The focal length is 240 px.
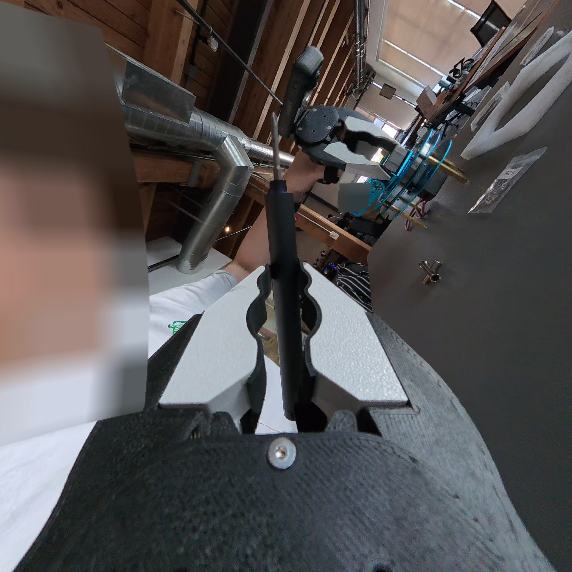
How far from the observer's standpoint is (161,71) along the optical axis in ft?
7.12

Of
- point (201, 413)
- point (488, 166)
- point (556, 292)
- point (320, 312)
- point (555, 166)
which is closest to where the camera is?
point (201, 413)

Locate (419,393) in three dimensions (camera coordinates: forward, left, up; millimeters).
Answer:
(66, -37, -30)

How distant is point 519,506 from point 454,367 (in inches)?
2.99

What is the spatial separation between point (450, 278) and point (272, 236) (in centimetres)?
18.1

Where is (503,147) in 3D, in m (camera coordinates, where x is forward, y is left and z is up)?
(0.273, -0.248, 0.158)

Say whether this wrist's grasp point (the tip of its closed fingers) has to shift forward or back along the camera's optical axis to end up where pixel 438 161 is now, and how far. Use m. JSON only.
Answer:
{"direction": "forward", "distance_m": 0.155}

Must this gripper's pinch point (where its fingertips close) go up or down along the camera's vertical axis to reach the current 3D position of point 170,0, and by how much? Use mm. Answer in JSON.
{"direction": "up", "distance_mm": 2308}

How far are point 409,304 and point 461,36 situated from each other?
7.75 m

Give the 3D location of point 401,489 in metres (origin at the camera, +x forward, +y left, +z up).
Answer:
(0.045, -0.022, -0.038)

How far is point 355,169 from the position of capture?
0.34 metres

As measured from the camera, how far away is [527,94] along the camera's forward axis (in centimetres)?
29.4

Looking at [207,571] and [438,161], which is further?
[438,161]

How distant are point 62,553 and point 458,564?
0.06 metres

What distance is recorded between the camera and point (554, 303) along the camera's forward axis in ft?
0.41

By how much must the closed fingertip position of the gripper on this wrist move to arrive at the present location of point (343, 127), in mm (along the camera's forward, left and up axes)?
(212, -88, 227)

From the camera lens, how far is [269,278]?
5.18 inches

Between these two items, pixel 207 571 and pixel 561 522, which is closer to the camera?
pixel 207 571

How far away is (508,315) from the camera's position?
14.5 cm

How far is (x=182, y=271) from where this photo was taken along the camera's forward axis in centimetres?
351.9

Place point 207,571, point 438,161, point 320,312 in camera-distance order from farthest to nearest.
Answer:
point 438,161
point 320,312
point 207,571

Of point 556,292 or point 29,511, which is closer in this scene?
point 556,292

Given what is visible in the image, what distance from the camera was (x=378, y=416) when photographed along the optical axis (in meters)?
0.06

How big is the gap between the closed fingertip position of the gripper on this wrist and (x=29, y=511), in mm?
274

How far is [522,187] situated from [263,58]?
4872 mm

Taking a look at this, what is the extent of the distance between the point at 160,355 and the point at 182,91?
8.098 feet

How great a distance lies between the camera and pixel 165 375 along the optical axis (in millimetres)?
71
